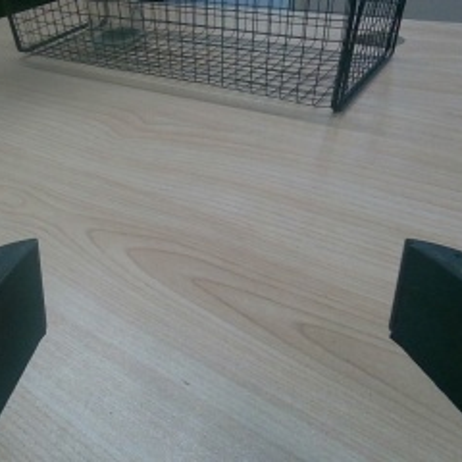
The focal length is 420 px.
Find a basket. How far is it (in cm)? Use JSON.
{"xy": [206, 39], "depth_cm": 44.3}
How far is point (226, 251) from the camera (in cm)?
20.3
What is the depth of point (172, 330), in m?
0.171
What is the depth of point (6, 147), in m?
0.308
